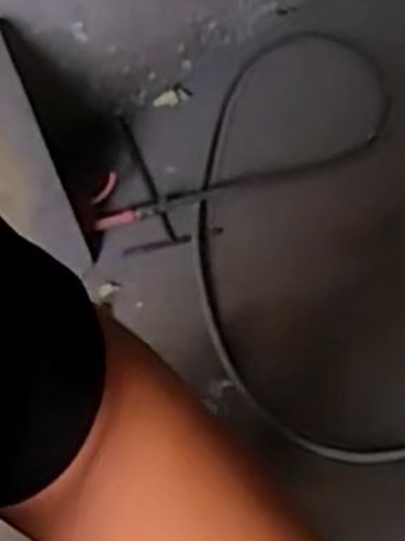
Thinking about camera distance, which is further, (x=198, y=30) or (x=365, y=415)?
(x=198, y=30)

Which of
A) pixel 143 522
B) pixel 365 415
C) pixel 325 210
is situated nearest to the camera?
pixel 143 522

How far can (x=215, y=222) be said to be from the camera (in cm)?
171.4

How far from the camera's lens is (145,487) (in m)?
0.372

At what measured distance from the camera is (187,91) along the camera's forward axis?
182.5 cm

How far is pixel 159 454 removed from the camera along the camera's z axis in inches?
14.69

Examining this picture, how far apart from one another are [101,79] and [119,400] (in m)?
1.359

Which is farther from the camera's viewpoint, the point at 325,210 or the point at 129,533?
the point at 325,210

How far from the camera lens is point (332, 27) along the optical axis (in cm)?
195.4

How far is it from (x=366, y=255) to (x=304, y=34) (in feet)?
1.456

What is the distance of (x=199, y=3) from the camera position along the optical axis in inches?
70.61

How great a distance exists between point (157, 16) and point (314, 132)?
0.345 m

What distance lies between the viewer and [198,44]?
184.8 cm

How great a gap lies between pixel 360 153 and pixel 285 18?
0.319 metres

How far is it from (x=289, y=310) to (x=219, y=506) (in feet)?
4.336

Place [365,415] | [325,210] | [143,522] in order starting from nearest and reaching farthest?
1. [143,522]
2. [365,415]
3. [325,210]

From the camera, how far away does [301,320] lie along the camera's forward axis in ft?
5.468

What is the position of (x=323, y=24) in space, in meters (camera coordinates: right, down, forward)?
(0.230, -0.465, 1.941)

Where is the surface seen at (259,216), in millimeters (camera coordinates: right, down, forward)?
(100, -92, 1741)

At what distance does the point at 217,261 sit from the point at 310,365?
0.237 metres

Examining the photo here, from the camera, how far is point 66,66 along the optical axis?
1593 millimetres

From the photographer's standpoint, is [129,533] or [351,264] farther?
[351,264]

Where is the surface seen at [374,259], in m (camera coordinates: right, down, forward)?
(0.300, -0.017, 1.733)
